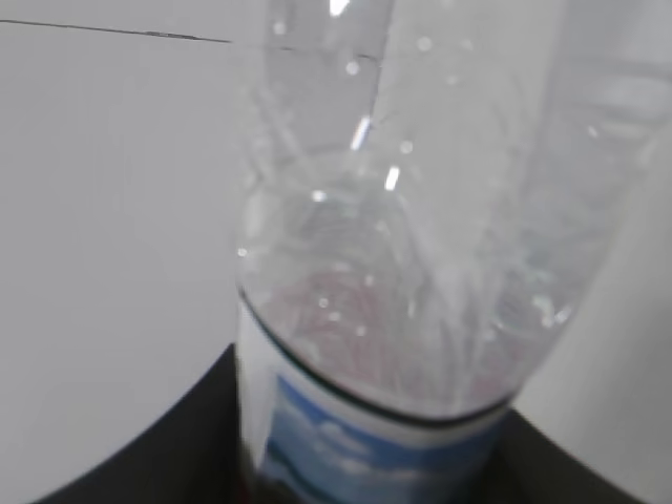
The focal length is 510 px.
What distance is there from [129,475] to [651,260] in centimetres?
22.7

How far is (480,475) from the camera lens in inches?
2.94

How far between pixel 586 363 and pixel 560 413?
1.51 inches

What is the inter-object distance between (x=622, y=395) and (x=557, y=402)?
2.16 inches

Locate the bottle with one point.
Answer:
(421, 242)

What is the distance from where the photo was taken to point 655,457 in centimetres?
21.8

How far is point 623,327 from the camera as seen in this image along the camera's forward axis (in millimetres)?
242

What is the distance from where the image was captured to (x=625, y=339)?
24.0 centimetres

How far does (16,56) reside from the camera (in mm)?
371

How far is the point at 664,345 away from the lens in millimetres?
217

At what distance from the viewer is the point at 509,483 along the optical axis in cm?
7.0

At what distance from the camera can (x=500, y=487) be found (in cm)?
6.9

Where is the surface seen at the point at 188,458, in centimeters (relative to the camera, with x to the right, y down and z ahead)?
(-2.1, 3.2, 7.5)

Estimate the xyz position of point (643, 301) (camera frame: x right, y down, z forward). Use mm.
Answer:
(135, 30, 230)
